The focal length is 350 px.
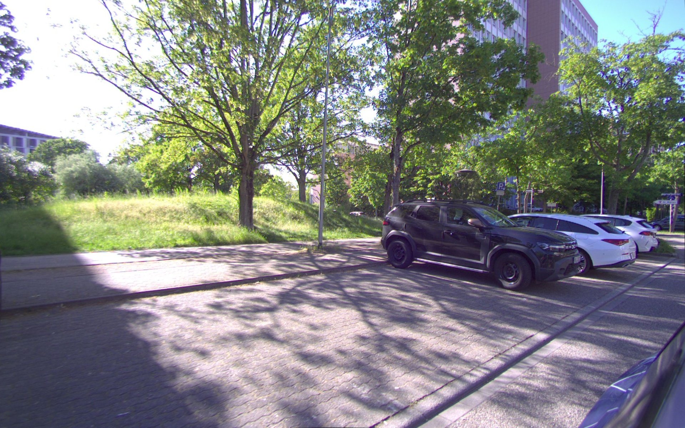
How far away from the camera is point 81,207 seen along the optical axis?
14.2 meters

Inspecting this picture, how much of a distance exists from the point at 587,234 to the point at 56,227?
15.7 metres

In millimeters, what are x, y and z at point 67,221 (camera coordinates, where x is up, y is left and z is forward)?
(-388, 9669, 12672)

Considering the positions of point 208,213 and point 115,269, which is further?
point 208,213

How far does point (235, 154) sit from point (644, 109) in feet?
54.0

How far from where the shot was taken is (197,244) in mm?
11581

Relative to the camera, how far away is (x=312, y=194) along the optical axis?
247 feet

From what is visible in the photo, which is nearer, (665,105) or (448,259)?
(448,259)

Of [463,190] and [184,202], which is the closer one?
[184,202]

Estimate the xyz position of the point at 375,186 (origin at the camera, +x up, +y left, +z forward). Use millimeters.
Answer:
(3236, -5185, 49509)

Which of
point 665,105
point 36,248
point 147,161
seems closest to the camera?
point 36,248

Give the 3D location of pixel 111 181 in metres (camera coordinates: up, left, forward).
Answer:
(3.71, 31.04, 48.53)

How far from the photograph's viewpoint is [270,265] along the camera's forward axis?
7.76 meters

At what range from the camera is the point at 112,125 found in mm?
12841

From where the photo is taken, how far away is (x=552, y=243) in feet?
20.8

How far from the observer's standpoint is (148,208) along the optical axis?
15.2m

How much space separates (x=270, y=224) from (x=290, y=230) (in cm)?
209

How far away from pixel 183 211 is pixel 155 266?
9.17m

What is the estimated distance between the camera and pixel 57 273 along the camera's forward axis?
6.60 meters

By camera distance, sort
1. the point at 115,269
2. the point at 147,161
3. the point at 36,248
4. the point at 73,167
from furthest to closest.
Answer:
the point at 73,167 > the point at 147,161 > the point at 36,248 > the point at 115,269

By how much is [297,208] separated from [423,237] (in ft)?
43.3

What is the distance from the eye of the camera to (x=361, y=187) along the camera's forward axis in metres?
50.3

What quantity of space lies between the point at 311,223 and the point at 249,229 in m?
4.71
